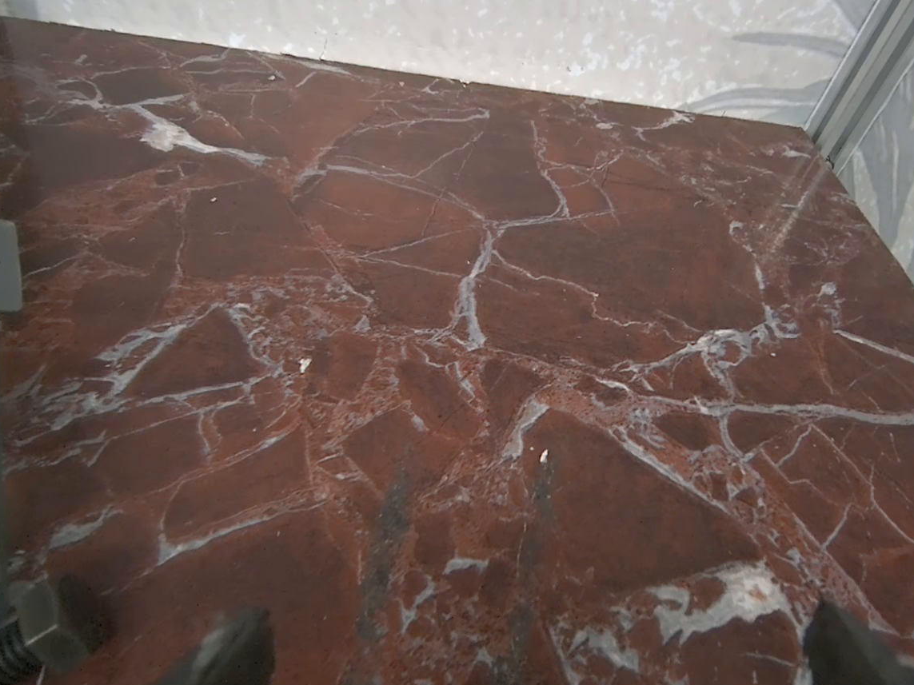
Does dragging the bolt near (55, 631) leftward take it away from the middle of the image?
Yes.
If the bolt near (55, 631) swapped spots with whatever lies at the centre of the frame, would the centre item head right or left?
Left.
